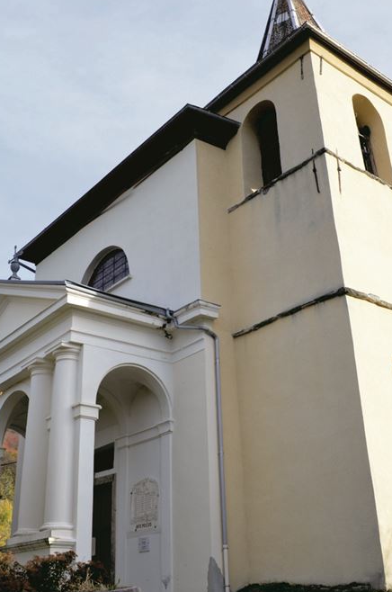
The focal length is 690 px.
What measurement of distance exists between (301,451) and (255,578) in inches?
89.4

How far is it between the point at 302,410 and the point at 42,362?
481cm

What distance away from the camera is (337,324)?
1135 centimetres

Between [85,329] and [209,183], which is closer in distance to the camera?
[85,329]

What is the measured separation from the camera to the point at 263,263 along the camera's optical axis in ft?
44.0

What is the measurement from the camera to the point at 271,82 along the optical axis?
14859mm

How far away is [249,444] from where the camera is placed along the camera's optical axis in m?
12.4

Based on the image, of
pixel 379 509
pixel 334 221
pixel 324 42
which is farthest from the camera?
pixel 324 42

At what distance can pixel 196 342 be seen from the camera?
13.0m

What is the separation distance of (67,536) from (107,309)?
3.93m

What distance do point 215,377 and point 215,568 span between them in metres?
3.24

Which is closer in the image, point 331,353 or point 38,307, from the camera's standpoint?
point 331,353

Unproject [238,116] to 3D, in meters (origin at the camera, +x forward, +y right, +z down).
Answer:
(15.45, 0.96, -4.05)

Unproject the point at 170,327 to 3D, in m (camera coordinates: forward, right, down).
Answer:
(13.40, -0.50, 0.62)

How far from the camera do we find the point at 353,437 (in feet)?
34.4

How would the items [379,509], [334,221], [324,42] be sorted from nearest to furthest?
1. [379,509]
2. [334,221]
3. [324,42]

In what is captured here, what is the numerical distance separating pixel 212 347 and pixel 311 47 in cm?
651

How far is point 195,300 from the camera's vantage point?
524 inches

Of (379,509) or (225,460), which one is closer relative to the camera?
(379,509)

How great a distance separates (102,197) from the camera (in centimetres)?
1766

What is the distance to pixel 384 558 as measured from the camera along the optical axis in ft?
31.7

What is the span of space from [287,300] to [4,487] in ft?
89.9

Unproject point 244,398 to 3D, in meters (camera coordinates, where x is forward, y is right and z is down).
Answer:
(12.81, 0.89, 1.88)
